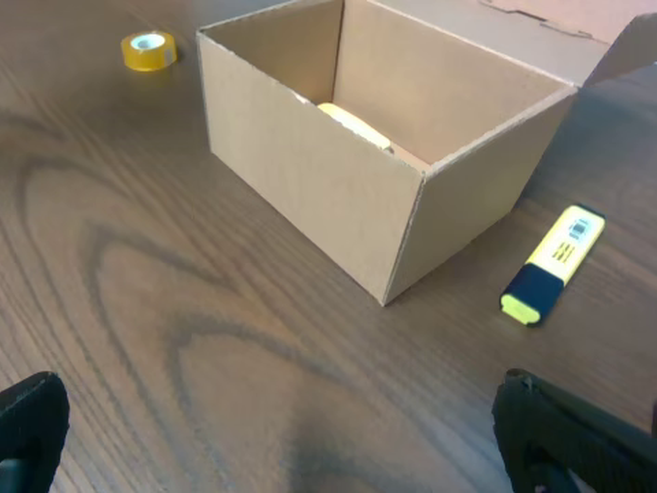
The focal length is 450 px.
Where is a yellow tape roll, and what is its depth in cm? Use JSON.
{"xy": [147, 47], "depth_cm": 45.2}
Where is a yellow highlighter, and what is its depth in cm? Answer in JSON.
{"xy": [533, 292], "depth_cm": 25.4}
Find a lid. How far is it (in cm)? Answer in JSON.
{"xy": [585, 40], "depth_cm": 30.2}
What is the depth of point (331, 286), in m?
0.275
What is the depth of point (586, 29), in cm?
33.7
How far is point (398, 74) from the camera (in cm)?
33.8
